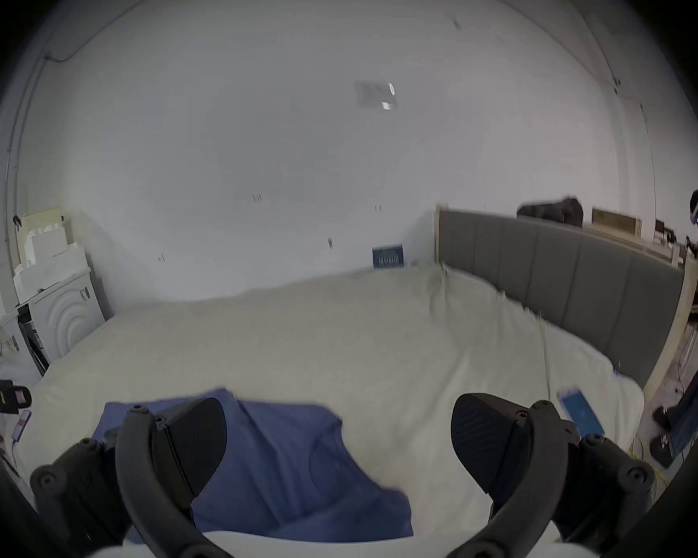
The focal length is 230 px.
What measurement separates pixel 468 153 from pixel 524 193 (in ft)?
1.98

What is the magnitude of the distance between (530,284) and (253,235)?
1192mm

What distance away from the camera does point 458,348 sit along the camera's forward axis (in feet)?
1.69

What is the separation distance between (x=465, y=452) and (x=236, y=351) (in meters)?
0.66

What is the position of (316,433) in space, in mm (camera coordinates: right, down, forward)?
(-57, 277, 344)

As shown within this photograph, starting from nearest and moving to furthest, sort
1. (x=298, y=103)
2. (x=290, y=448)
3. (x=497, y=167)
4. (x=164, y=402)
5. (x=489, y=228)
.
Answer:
(x=290, y=448)
(x=164, y=402)
(x=489, y=228)
(x=298, y=103)
(x=497, y=167)

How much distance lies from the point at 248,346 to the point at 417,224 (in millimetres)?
1042

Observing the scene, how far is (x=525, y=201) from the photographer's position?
51.63 inches

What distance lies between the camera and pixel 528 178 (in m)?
1.26

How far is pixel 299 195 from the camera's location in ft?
3.51

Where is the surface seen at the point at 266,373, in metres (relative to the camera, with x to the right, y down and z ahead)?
(-0.199, 0.229, 0.499)

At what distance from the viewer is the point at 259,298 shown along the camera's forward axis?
0.97m

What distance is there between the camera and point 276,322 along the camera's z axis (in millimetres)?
736

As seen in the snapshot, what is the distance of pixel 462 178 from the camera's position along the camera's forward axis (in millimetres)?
1183

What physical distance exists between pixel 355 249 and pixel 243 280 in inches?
24.55

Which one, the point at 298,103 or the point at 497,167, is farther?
the point at 497,167

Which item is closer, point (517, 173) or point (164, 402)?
point (164, 402)

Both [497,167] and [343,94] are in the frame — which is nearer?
[343,94]

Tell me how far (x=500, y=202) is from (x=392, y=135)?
2.821ft

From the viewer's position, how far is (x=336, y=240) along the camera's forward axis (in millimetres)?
1170

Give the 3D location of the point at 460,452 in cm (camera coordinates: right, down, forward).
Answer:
(5.0, 7.5, 7.3)

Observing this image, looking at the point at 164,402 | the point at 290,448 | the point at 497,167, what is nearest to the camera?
the point at 290,448

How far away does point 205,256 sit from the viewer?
1058 millimetres
